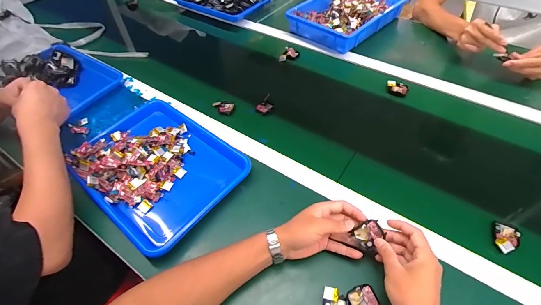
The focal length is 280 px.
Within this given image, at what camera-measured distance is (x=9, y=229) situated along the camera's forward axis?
0.402 meters

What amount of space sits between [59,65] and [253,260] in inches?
30.18

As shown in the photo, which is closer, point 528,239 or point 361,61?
point 528,239

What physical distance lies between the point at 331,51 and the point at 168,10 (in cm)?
78.0

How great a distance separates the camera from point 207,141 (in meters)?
0.633

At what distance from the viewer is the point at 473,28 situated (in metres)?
0.711

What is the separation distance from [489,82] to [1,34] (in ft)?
4.377

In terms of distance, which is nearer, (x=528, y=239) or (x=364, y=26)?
(x=528, y=239)

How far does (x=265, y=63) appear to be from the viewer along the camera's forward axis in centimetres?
128.7

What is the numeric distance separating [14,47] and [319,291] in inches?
40.13

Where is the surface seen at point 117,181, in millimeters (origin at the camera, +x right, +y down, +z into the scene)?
(-298, 57, 550)

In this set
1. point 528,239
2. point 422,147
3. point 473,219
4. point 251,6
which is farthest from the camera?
point 422,147

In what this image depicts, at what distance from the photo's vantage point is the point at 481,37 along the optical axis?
70.4 centimetres

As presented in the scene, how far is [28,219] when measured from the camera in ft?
1.389

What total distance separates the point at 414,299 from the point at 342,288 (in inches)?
4.41

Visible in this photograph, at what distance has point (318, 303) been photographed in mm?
425

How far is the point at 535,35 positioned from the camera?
32.62 inches

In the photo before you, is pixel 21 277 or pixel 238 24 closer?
pixel 21 277

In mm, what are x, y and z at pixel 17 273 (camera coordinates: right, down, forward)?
(-367, 175, 409)

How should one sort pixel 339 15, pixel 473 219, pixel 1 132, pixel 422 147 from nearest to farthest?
pixel 473 219, pixel 1 132, pixel 339 15, pixel 422 147

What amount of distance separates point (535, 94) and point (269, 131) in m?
0.725

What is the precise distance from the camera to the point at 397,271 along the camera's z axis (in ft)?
1.233

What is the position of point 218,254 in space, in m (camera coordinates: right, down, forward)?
(-0.077, 0.152, 0.421)
